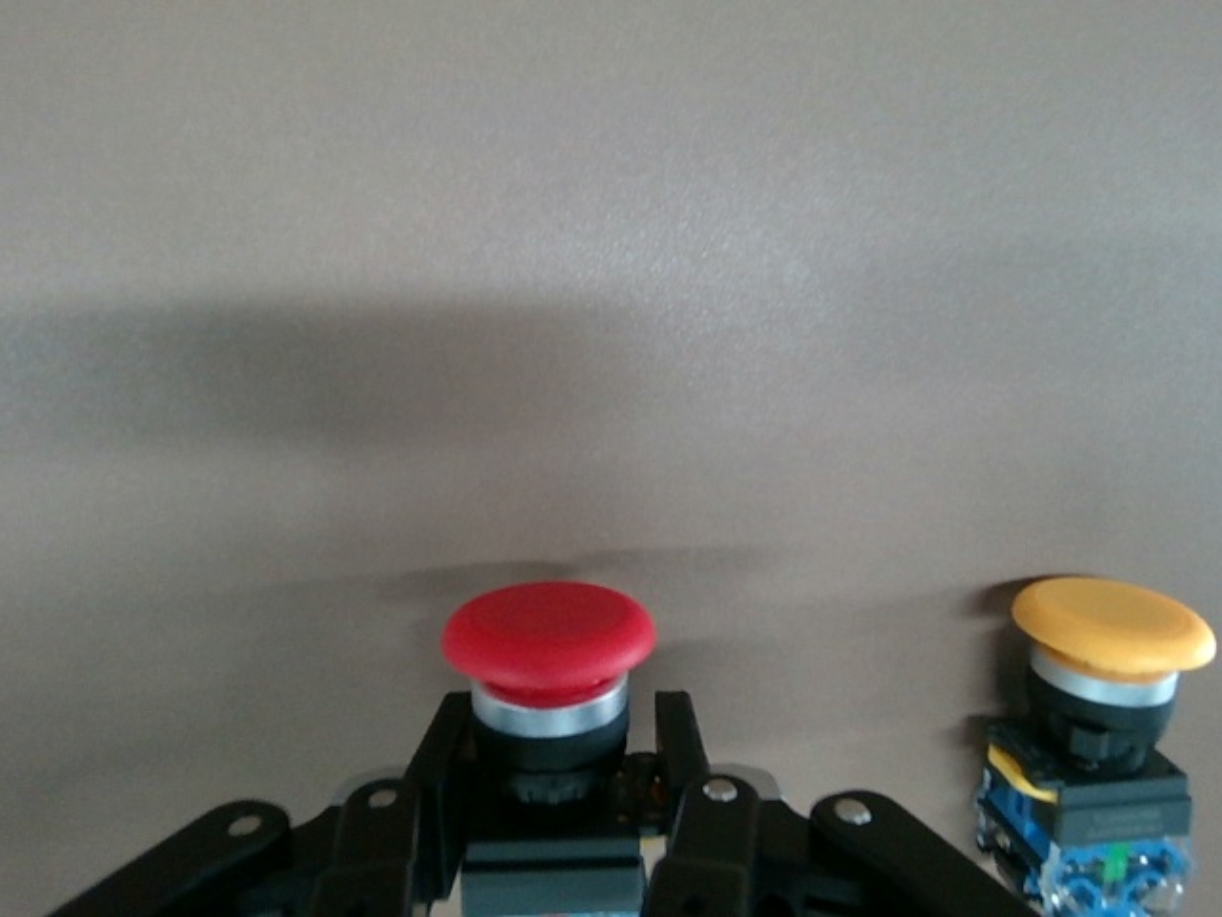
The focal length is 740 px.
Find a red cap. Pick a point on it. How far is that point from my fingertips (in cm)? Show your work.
Where the fingertips would meet: at (566, 730), depth ≈ 16.4 cm
Red cap: at (545, 644), depth ≈ 12.7 cm
Ahead = object depth - fingertip depth = 12.7 - 16.4 = -3.7 cm
Right of the fingertips ≈ -0.1 cm
Down from the fingertips ≈ -2.8 cm
Total distance = √(ahead² + right² + down²) = √((-3.7)² + (-0.1)² + (-2.8)²) = 4.6 cm
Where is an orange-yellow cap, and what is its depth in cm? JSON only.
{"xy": [1117, 631], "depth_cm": 16.0}
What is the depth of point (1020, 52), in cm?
15.8
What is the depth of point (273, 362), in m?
0.153
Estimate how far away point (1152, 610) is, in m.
0.166
